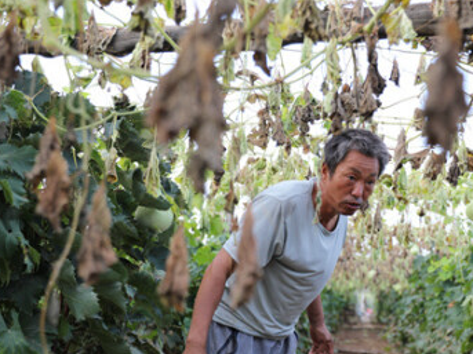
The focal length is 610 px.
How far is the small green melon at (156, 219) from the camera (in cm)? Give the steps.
Edges: (133, 217), (173, 220)
Real size: about 16.1 cm
Size in the image = sqrt((173 - 133)^2 + (220 - 217)^2) = 40 px
Depth = focal length * real size / size in the image = 610 * 16.1 / 40 = 245.5 cm
